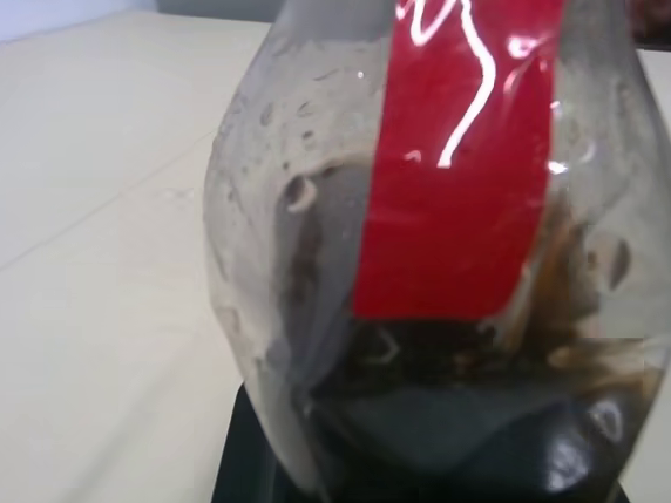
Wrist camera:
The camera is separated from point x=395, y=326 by 4.0 inches.
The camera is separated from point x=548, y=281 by 4.9 inches.
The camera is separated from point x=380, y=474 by 2.5 inches.
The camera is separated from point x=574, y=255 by 5.2 inches.
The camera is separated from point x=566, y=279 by 5.0 inches.
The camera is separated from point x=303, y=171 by 6.0 inches.
